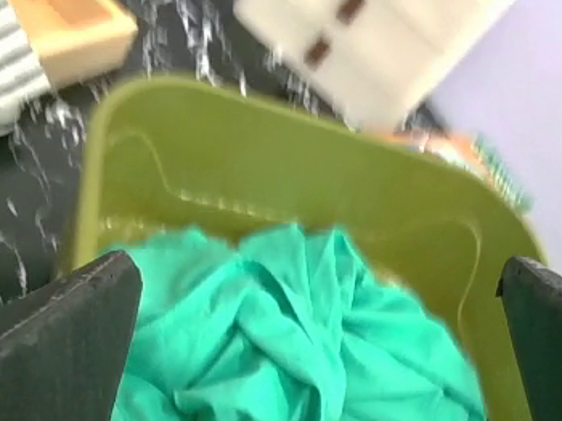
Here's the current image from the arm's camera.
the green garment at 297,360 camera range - 38.3 cm
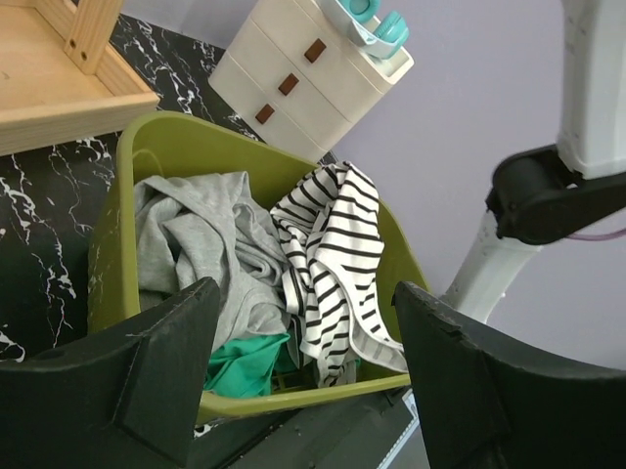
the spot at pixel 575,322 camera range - 78.1 cm
